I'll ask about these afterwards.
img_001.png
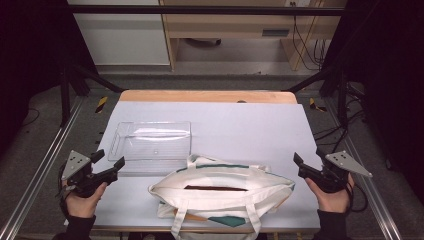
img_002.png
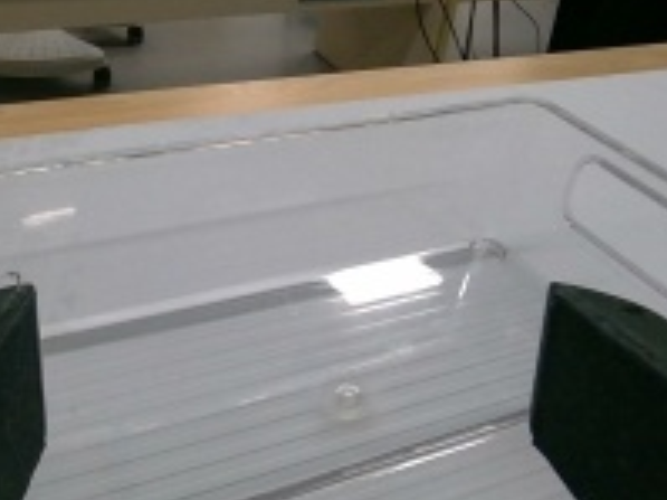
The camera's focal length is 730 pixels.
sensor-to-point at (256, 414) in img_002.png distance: 10.5 inches.
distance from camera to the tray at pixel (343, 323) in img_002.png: 12.4 inches.
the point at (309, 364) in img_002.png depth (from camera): 11.5 inches.
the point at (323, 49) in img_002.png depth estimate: 85.7 inches.
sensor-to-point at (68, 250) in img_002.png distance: 13.0 inches.
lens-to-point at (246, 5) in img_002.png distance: 59.4 inches.
